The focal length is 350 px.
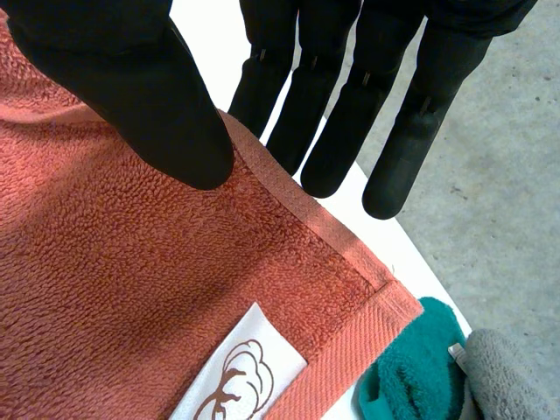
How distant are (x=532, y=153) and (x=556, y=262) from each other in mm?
165

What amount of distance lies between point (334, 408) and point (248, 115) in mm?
196

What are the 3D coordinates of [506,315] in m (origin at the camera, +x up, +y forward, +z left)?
(-0.175, 0.552, -0.371)

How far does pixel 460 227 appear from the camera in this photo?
55.7 cm

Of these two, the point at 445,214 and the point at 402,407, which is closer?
the point at 402,407

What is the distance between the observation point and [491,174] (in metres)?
0.521

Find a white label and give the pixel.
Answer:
(232, 377)

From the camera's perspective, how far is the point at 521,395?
0.207 meters

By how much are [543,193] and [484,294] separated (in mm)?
182

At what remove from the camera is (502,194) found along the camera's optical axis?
0.519 metres

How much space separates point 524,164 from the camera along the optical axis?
0.498 meters

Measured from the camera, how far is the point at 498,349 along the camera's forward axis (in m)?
0.262

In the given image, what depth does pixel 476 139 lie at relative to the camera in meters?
0.520

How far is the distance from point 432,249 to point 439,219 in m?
0.056

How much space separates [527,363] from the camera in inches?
10.47

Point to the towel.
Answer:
(115,290)

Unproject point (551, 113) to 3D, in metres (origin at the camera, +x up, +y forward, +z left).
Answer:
(0.130, 0.472, -0.380)

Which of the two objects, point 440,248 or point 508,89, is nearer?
point 508,89

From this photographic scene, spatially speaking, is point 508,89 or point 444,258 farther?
point 444,258
